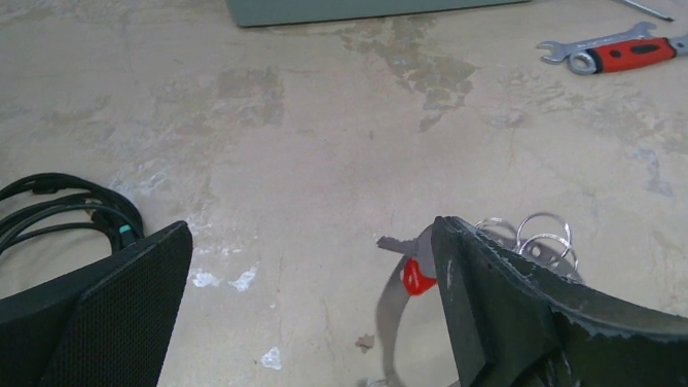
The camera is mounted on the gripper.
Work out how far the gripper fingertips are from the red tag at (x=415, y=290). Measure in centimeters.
~26.8 cm
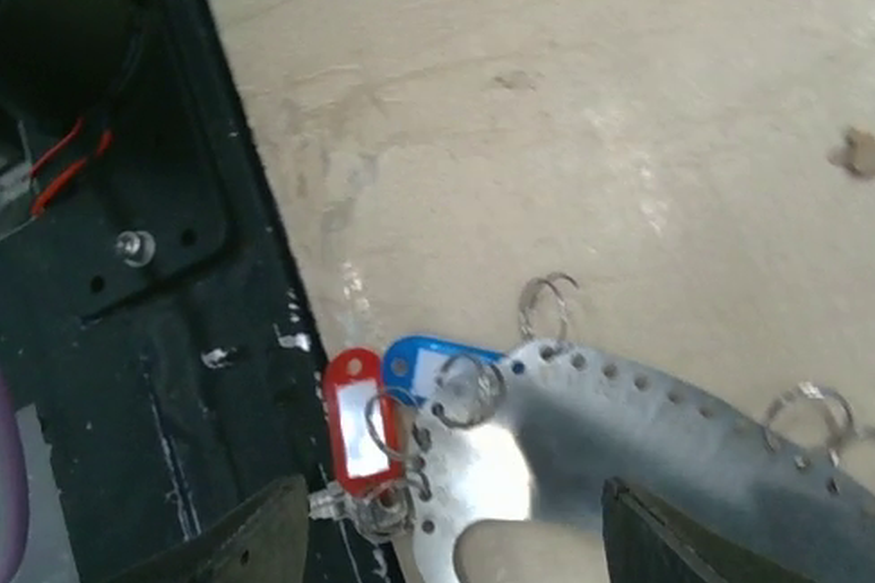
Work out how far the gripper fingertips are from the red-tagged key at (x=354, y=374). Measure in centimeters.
~11.7 cm
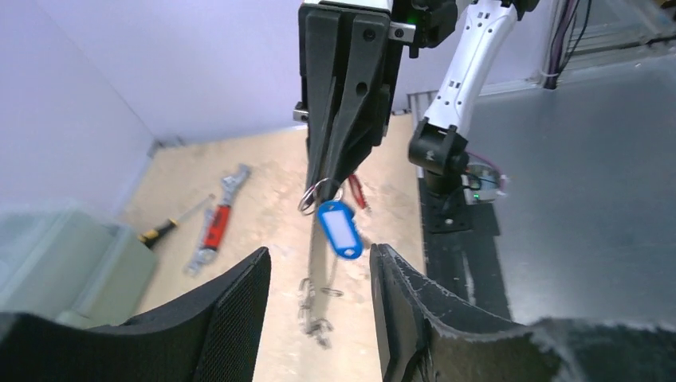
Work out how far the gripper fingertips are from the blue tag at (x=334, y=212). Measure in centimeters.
~7.4 cm
